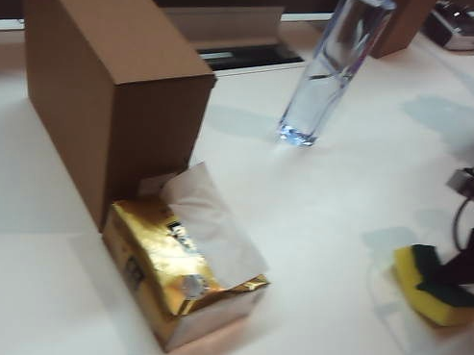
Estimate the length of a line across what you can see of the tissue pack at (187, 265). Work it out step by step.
Actual span ≈ 13.7 cm
Edge pixels: (150, 196), (221, 326)
Apparent span = √((221 - 150)² + (326 - 196)²) = 148 px
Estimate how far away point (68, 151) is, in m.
0.463
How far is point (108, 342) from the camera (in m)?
0.373
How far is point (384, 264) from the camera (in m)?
0.528
